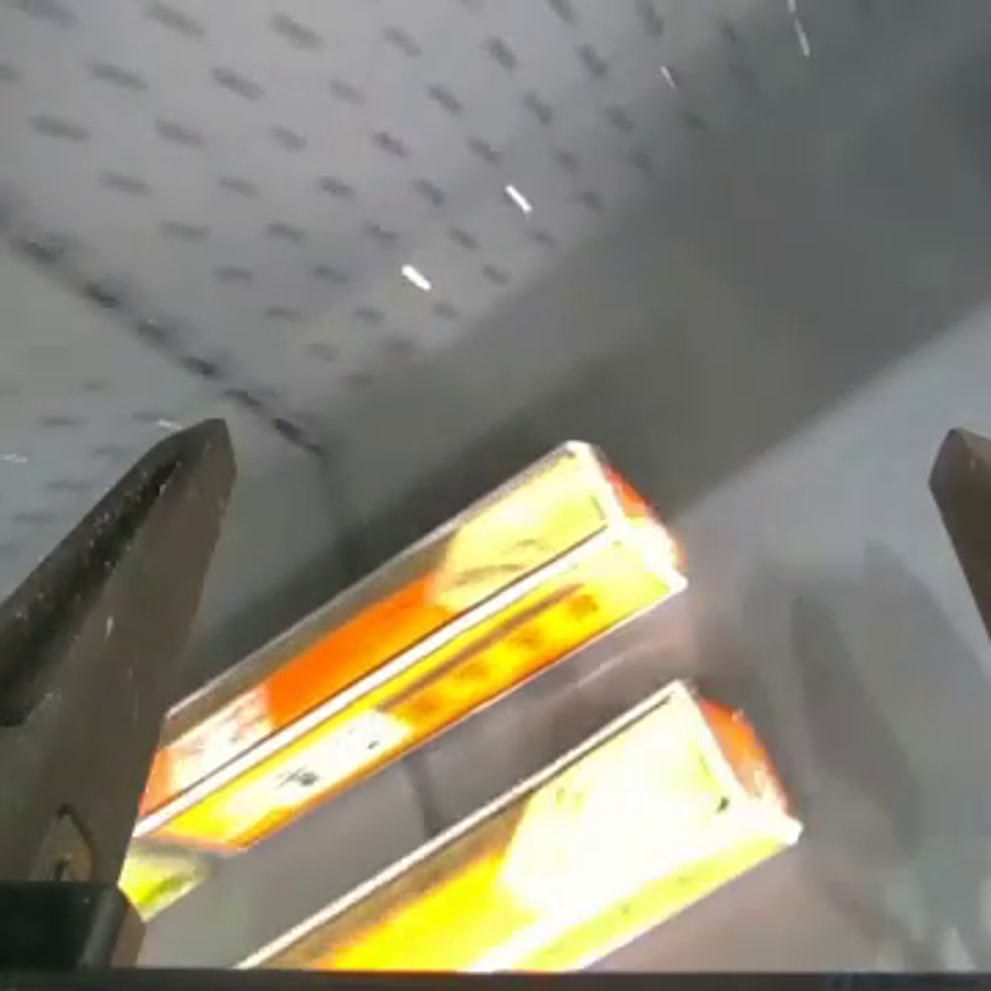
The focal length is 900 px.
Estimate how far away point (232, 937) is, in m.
0.309
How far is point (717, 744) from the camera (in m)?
0.210
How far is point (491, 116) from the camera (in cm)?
31.9
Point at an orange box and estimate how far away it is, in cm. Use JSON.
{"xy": [546, 565], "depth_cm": 26.2}
